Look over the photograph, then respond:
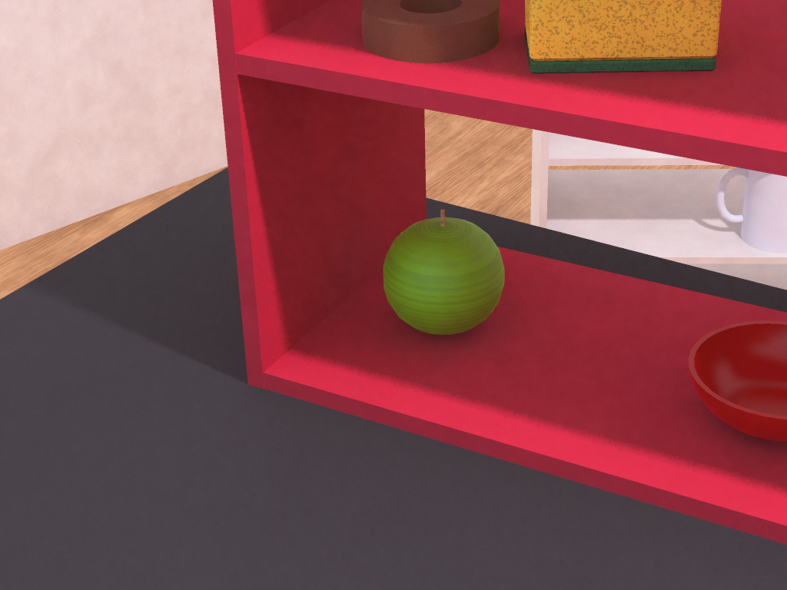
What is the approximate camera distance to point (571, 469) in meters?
0.752

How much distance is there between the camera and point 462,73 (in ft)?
2.313

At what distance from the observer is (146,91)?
9.576ft

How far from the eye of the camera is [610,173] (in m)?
2.058

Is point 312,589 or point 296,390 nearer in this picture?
point 312,589

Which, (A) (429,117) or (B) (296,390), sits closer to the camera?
(B) (296,390)

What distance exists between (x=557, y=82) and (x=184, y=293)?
34.1 centimetres

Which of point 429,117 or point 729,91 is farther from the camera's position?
point 429,117

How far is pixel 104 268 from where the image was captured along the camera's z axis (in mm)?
971

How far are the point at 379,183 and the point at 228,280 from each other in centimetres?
12.4

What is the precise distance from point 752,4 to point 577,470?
268mm

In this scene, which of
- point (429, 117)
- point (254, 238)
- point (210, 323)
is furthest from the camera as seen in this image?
point (429, 117)

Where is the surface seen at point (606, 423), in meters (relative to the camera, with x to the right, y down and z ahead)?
(0.114, 0.069, 0.779)

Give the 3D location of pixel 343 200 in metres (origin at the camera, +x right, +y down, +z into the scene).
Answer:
(-0.030, -0.057, 0.871)

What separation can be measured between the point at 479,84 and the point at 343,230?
0.211 m

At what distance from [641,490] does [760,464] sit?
0.064 meters

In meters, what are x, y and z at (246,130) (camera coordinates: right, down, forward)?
(-0.077, -0.086, 0.762)

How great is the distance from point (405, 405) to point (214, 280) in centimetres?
20.9

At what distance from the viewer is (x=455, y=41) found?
0.715 m

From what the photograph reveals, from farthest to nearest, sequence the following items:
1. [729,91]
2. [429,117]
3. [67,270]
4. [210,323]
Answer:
[429,117] → [67,270] → [210,323] → [729,91]

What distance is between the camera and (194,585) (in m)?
0.692

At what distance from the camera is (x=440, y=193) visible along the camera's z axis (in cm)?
298.2

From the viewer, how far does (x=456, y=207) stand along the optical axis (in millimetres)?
1036
